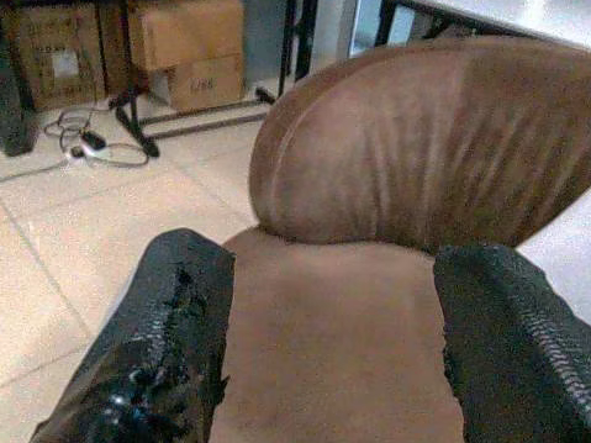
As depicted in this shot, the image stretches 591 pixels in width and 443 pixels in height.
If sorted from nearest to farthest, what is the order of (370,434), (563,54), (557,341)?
(557,341), (370,434), (563,54)

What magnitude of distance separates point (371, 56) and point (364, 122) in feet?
0.406

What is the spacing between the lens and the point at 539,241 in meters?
0.634

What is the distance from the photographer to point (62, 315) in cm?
118.3

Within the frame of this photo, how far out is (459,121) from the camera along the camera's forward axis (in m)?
0.807

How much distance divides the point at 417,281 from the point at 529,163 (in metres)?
0.249

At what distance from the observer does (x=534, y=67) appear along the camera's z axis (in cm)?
77.8

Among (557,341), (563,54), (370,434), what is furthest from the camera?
(563,54)

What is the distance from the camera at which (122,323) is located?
0.207ft

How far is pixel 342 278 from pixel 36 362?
2.359 ft

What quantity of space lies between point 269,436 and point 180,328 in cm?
56.1

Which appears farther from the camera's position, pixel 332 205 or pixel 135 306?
pixel 332 205

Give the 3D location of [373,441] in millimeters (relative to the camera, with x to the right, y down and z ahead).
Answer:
(88, 246, 569)

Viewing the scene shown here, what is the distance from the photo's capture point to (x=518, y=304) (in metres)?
0.073

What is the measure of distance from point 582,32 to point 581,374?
1.059 m

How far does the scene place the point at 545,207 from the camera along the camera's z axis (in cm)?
74.3

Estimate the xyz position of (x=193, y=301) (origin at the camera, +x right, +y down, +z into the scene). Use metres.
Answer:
(-0.014, 0.011, 0.070)

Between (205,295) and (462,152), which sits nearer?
(205,295)

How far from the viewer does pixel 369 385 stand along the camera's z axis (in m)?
0.623

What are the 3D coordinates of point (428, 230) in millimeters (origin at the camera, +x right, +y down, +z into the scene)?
(231, 15, 869)

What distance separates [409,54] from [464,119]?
0.470ft

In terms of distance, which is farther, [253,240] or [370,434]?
[253,240]

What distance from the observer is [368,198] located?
854 millimetres
